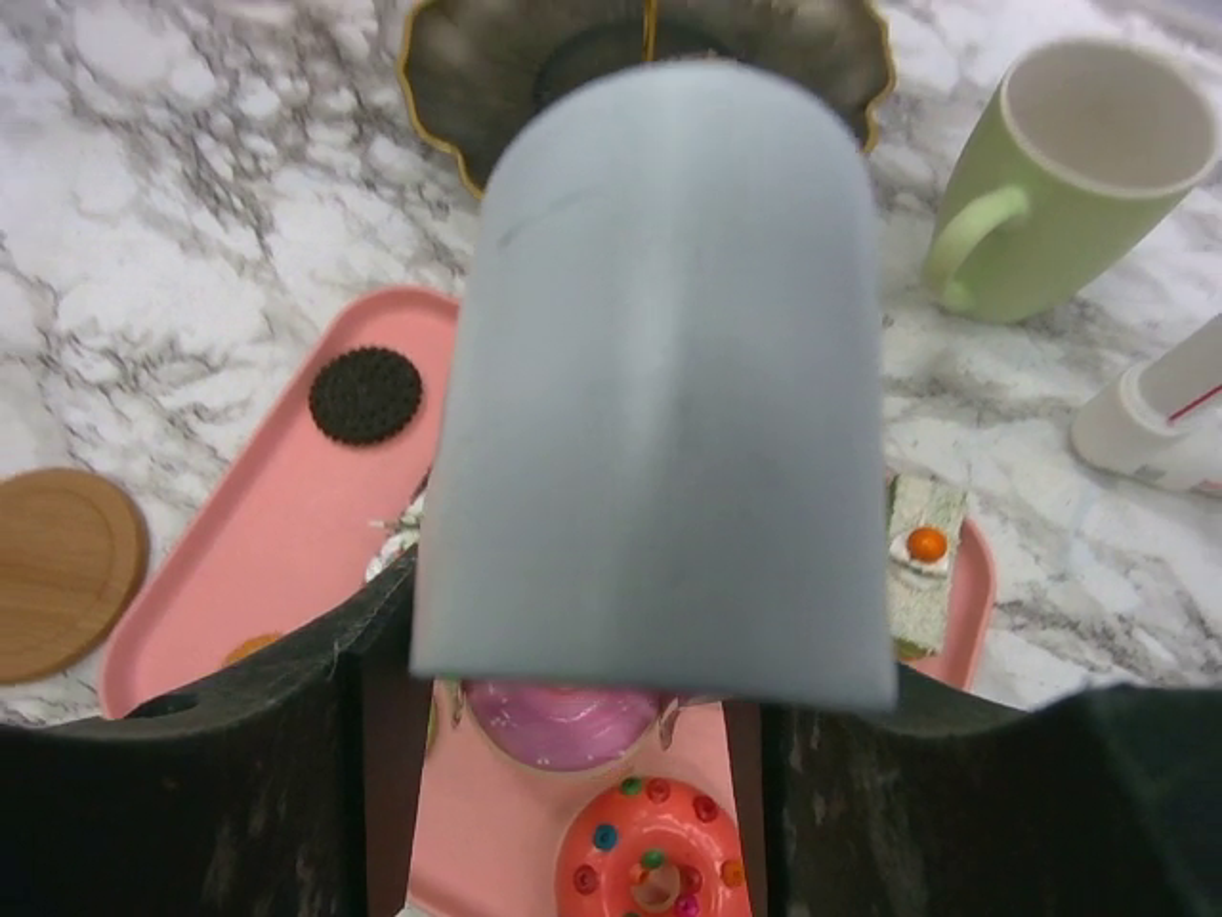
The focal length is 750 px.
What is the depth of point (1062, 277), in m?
0.310
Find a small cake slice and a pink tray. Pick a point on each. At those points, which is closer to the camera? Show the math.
Small cake slice: at (927, 507), depth ≈ 28.2 cm
Pink tray: at (281, 543), depth ≈ 31.1 cm
Comparison: 28.2 < 31.1
Answer: small cake slice
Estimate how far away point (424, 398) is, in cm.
33.7
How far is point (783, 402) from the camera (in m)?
0.087
